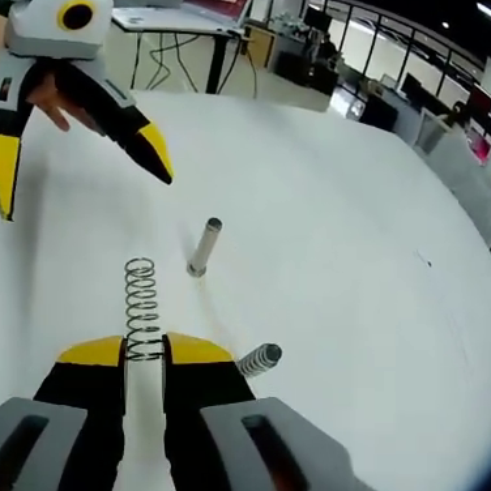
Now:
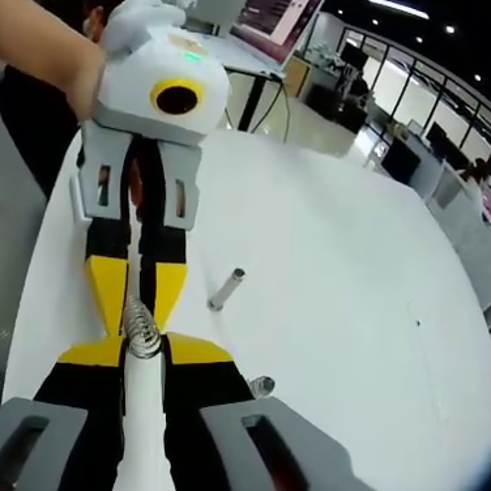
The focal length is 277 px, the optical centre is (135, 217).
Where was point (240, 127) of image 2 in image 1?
[208, 91]
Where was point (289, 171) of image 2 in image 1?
[261, 125]
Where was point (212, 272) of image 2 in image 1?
[187, 229]
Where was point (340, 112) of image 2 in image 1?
[311, 77]
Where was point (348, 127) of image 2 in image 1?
[321, 90]
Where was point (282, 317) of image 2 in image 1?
[277, 271]
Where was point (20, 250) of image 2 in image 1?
out of view
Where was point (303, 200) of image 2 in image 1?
[281, 150]
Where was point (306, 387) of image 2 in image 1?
[319, 346]
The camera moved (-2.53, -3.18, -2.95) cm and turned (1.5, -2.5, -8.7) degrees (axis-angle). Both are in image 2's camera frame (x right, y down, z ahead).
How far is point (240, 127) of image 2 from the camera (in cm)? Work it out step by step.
Same point in image 1: (208, 91)
Lens distortion: too large to triangulate
Estimated depth: about 80.8 cm
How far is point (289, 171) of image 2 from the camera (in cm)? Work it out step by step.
Same point in image 1: (261, 125)
Lens distortion: too large to triangulate
Estimated depth: about 49.2 cm
